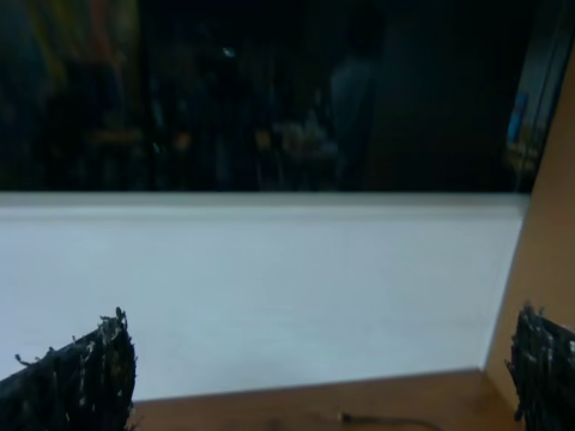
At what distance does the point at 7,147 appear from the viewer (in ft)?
1.887

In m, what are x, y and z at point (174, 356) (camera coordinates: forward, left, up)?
(0.680, 0.192, -0.241)

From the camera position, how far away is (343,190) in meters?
0.671

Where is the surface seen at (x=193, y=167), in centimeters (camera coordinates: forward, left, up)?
(62.2, 14.6, 7.6)

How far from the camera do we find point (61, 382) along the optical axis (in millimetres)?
74

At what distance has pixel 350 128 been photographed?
634 millimetres

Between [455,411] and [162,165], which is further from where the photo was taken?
[455,411]

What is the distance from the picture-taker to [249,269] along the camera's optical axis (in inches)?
25.57

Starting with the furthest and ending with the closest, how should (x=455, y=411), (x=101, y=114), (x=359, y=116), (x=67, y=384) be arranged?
(x=455, y=411), (x=359, y=116), (x=101, y=114), (x=67, y=384)

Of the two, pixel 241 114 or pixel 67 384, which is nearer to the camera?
pixel 67 384

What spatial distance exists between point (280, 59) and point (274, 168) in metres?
0.168

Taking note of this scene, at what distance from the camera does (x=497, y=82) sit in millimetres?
628

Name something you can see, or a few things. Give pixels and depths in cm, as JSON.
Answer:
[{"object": "white wall", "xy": [235, 287], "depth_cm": 65.6}]

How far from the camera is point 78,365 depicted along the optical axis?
79 millimetres

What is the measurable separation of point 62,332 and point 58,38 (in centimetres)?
43.4

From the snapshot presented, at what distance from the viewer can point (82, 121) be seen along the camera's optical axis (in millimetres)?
578

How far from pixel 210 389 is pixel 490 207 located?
606mm

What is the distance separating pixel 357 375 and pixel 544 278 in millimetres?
390
